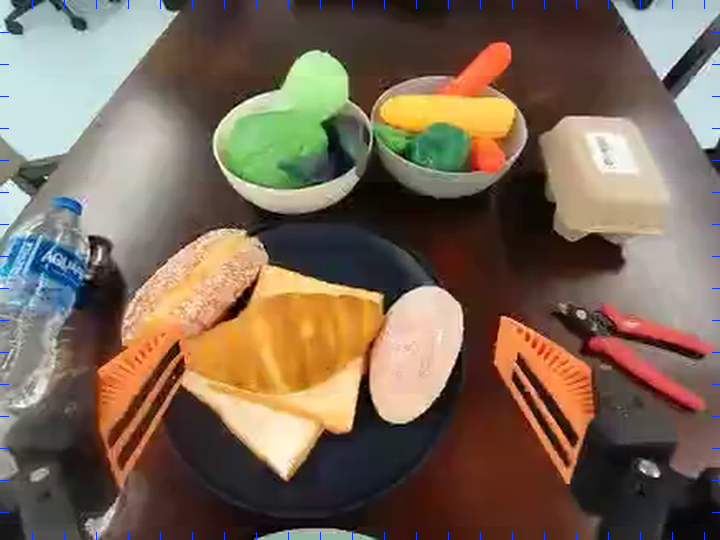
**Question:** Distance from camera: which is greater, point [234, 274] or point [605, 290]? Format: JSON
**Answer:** {"answer": "point [605, 290]"}

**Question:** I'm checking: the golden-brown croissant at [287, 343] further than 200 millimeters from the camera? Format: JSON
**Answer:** {"answer": true}

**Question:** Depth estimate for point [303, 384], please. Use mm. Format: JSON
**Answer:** {"answer_mm": 269}

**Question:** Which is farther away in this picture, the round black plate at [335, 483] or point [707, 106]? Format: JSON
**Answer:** {"answer": "point [707, 106]"}

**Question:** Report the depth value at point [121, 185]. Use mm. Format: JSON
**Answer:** {"answer_mm": 438}

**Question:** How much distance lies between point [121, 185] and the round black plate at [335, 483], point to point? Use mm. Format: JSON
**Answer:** {"answer_mm": 390}

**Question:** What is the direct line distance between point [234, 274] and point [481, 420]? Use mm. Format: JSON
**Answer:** {"answer_mm": 227}

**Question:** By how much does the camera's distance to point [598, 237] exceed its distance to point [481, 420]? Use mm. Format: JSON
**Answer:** {"answer_mm": 99}

